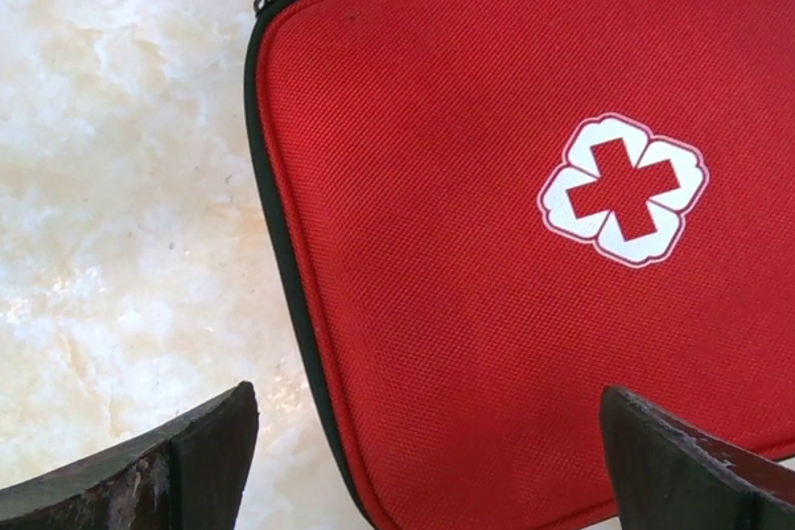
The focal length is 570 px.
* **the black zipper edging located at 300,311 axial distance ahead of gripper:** 5cm
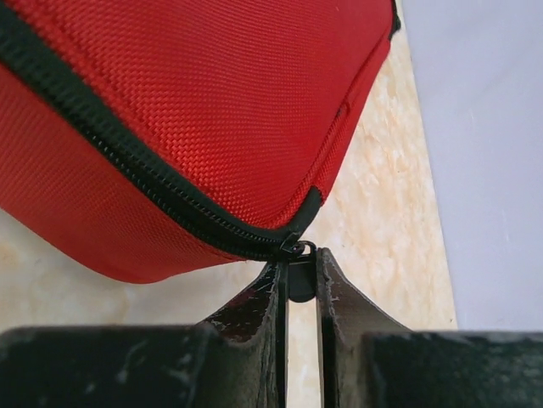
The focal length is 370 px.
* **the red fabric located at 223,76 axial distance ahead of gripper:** 2cm
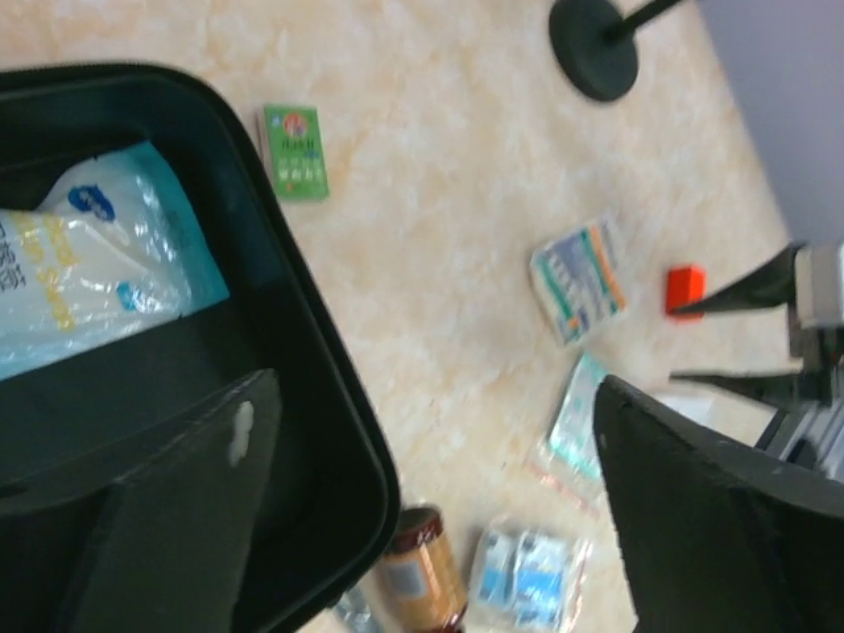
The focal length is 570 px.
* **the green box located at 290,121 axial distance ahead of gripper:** 23cm
